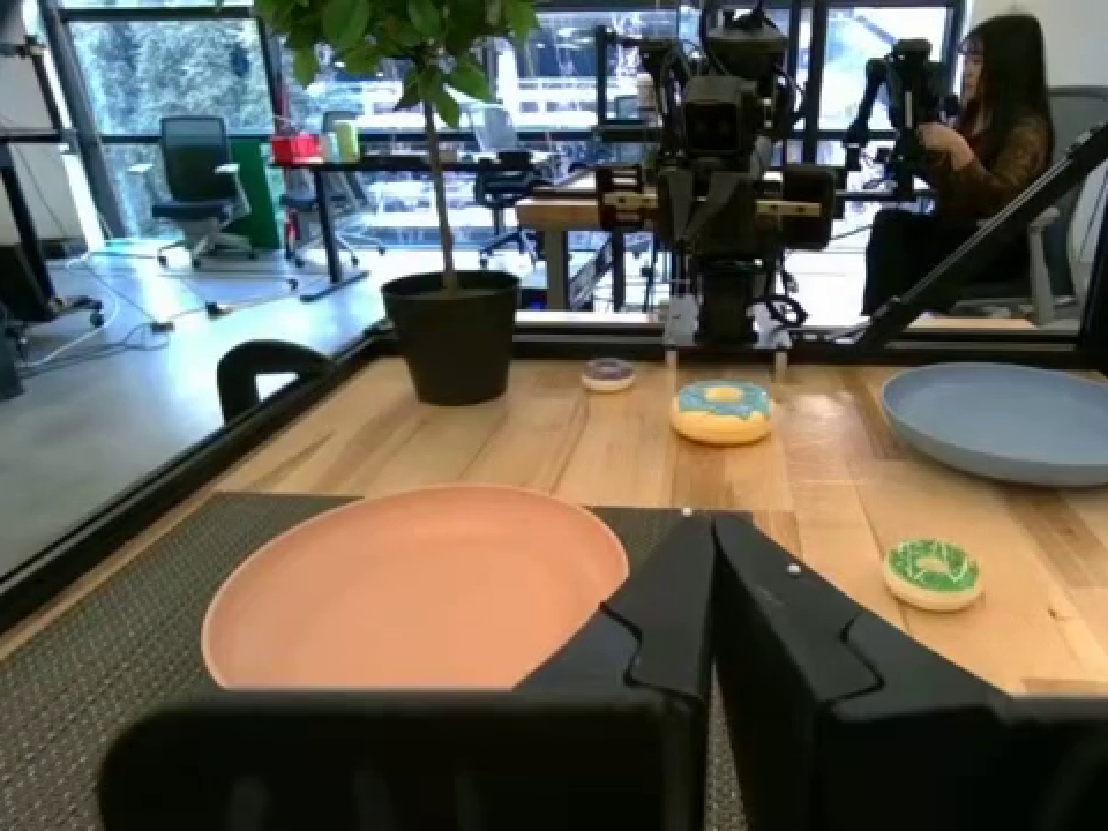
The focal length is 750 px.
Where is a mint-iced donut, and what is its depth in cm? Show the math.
Location: (931, 573)
Endpoints: (885, 575), (979, 575)
Apparent size = 979 - 885 = 94 px
Real size ~ 4.7 cm
Depth = focal length * real size / apparent size = 750 * 4.7 / 94 = 37.5 cm
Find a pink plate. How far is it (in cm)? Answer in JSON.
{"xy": [423, 589], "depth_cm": 38.7}
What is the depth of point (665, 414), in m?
0.62
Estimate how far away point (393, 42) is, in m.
0.52
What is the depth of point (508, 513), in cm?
43.9
